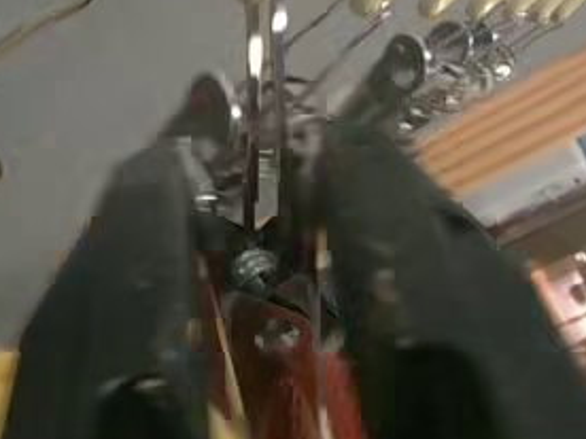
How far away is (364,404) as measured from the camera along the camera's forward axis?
0.078 meters

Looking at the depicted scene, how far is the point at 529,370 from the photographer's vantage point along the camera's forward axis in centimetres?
7.0

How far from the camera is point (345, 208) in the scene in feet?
0.277

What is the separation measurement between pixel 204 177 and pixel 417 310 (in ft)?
0.134

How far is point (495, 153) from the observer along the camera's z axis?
1.613 ft

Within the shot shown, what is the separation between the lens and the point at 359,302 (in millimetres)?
76

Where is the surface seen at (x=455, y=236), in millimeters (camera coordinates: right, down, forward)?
(15, 1, 82)

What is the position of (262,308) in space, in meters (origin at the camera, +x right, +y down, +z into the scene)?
(-0.004, 0.011, 0.108)

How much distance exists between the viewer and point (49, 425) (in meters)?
0.069

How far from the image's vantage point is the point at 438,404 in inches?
2.87

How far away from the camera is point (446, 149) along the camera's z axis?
50.6cm

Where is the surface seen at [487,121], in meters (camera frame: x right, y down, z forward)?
(0.112, -0.058, 0.494)

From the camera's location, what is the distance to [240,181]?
0.355ft

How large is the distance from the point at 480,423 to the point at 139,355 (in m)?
0.028
